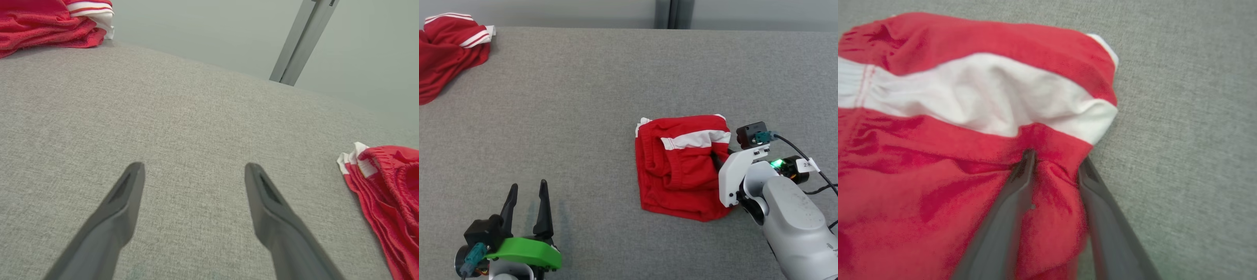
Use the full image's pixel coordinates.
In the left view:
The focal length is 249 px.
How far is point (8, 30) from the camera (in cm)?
28.0
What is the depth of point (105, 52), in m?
0.350
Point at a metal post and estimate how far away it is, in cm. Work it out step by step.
Position in the image: (304, 32)
Edges: (293, 22), (320, 36)
Span in pixels = √((320 − 293)² + (36 − 22)²) = 30 px
Real span ≈ 7.7 cm
Distance from the camera = focal length × real span ÷ span in pixels = 249 × 7.7 ÷ 30 = 63.9 cm
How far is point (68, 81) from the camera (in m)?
0.268
